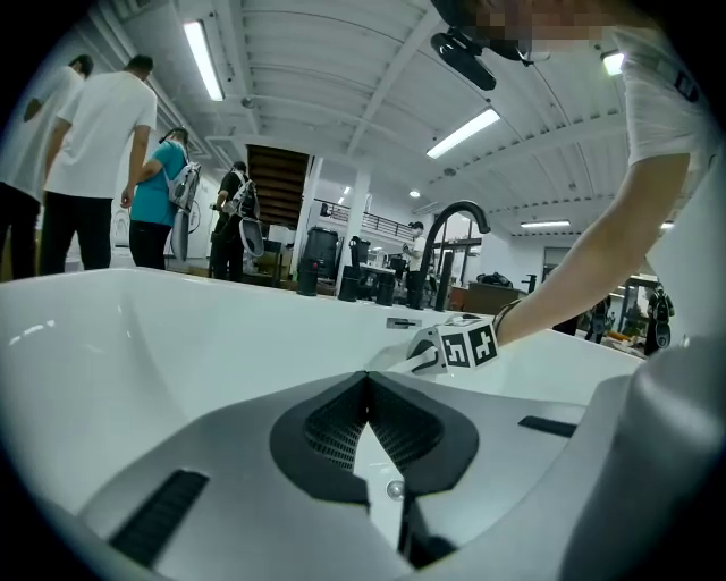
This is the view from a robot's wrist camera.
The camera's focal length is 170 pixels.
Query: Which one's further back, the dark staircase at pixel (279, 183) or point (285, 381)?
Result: The dark staircase at pixel (279, 183).
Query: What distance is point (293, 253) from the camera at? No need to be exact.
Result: 2.8 meters.
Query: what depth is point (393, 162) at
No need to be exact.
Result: 2.8 meters.
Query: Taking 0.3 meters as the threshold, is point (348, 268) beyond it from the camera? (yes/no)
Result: Yes.
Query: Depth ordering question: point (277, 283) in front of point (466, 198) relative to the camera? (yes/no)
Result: Yes.
